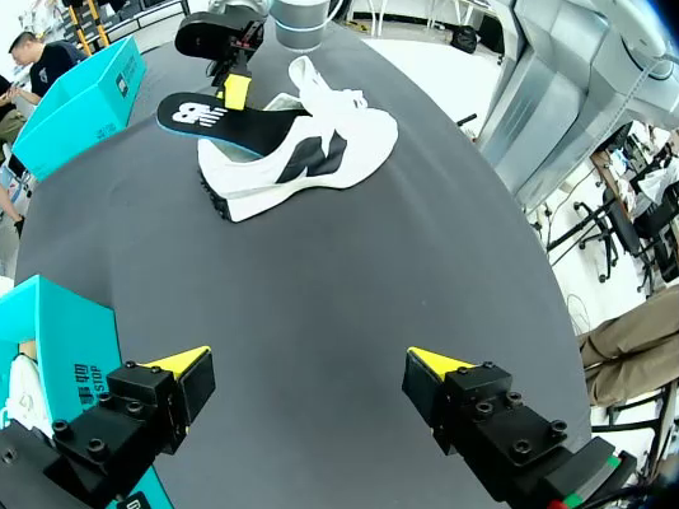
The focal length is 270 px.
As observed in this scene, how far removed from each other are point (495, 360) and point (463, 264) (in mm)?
140

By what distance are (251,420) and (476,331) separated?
289 millimetres

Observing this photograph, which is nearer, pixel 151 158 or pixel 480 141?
pixel 151 158

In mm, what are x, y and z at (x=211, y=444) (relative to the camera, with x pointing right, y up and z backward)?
(-135, -214, -218)

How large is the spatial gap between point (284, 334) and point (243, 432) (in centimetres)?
12.4

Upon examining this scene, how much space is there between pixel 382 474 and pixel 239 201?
14.47 inches

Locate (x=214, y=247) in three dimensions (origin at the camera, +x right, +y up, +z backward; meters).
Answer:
(-0.157, 0.009, -0.313)

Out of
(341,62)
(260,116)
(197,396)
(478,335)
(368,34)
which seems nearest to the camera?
(197,396)

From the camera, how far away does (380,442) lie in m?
0.244

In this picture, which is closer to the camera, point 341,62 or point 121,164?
point 121,164

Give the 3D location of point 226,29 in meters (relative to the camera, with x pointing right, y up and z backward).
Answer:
(-0.127, 0.274, -0.218)

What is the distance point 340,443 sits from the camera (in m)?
0.240

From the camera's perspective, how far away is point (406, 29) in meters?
2.528

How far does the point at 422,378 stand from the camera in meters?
0.089

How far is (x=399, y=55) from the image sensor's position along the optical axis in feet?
6.748

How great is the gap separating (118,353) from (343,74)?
0.661 meters

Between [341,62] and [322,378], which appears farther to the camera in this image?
[341,62]

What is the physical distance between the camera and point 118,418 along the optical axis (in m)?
0.042

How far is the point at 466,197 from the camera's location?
1.278 ft

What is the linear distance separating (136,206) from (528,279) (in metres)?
0.619

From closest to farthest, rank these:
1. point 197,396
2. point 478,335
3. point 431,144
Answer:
point 197,396 < point 478,335 < point 431,144

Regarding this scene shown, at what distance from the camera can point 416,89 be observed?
1.670ft

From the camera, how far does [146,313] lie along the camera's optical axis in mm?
266
